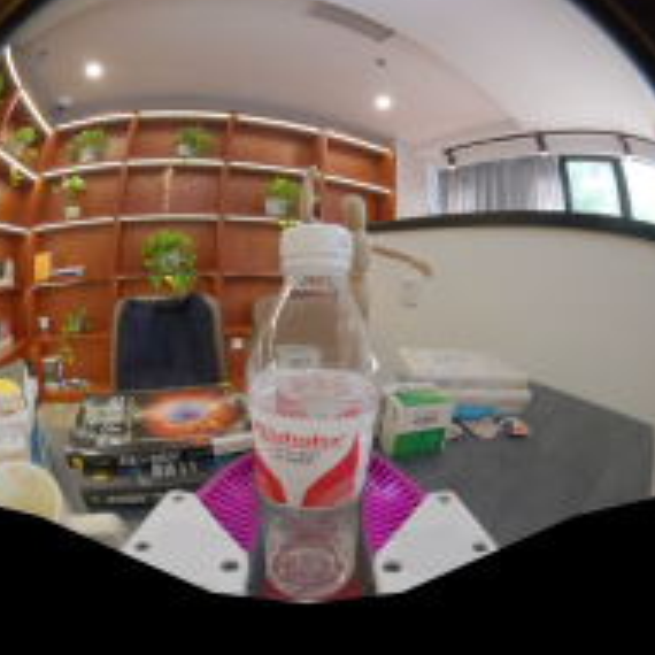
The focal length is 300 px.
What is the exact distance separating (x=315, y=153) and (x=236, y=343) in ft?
5.766

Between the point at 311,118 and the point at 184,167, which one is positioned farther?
the point at 311,118

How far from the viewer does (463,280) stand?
82.8 centimetres

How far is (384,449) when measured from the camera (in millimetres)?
375

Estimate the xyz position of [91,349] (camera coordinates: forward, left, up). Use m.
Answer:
(1.830, 1.851, -0.174)

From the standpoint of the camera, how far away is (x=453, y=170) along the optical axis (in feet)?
8.996

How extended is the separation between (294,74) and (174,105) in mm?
968

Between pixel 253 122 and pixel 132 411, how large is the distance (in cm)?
241.3

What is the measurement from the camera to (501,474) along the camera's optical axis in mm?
302

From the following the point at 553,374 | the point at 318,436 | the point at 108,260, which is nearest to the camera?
the point at 318,436

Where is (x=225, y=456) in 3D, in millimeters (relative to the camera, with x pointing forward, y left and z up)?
(293, 109, -140)

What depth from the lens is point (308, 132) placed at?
2197mm

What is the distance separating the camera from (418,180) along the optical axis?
2.781 metres

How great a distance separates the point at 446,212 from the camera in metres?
2.954

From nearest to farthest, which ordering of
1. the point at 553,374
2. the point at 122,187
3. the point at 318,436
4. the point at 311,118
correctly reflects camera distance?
the point at 318,436 < the point at 553,374 < the point at 122,187 < the point at 311,118

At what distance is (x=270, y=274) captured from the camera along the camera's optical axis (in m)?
2.389

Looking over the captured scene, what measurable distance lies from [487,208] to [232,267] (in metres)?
2.441

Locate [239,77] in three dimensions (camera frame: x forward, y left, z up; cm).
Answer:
(150.2, 58.5, 178.9)

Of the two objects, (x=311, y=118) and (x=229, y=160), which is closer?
(x=229, y=160)

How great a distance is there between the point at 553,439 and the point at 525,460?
0.100 m

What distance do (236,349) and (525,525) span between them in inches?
90.91

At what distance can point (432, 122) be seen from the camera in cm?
214.3

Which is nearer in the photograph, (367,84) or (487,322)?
(487,322)
